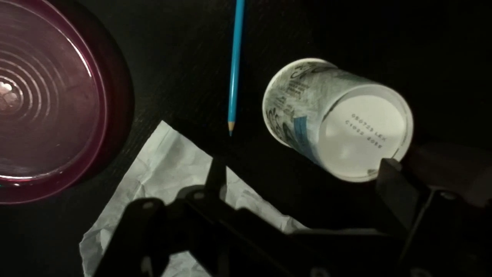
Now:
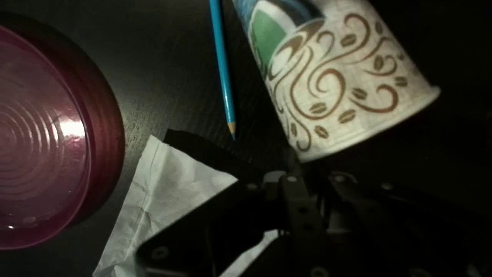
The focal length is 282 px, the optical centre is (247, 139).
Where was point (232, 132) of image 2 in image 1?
[230, 129]
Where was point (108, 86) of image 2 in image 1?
[127, 70]
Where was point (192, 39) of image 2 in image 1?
[213, 47]
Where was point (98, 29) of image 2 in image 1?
[130, 18]
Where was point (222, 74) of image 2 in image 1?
[233, 82]
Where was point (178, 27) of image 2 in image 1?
[203, 35]
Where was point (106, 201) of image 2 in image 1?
[103, 170]
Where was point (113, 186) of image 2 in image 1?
[113, 158]
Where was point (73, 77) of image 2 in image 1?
[101, 57]
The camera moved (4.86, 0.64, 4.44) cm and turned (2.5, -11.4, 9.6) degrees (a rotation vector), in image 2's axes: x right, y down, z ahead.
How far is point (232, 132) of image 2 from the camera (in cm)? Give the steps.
In image 1: (230, 129)
Lens distortion: small
With the camera's turn undone = (230, 129) rotated by (-2.5, 11.4, -9.6) degrees = (286, 140)
Disparity in x = 286 − 232 = 54 px
Pixels from centre = 286 − 247 = 39 px
Depth = (focal length × move right − pixels from centre × move ahead) ÷ disparity = (282 × 4.86 − 39 × 4.44) ÷ 54 = (1370.52 − 173.16) ÷ 54 = 1197.36 ÷ 54 = 22.2 cm
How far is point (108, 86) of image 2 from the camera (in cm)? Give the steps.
In image 1: (127, 70)
Lens distortion: small
With the camera's turn undone = (127, 70) rotated by (-2.5, 11.4, -9.6) degrees = (181, 102)
Disparity in x = 181 − 108 = 73 px
Pixels from centre = 181 − 247 = -66 px
Depth = (focal length × move right − pixels from centre × move ahead) ÷ disparity = (282 × 4.86 − (-66) × 4.44) ÷ 73 = (1370.52 − (-293.04)) ÷ 73 = 1663.56 ÷ 73 = 22.8 cm
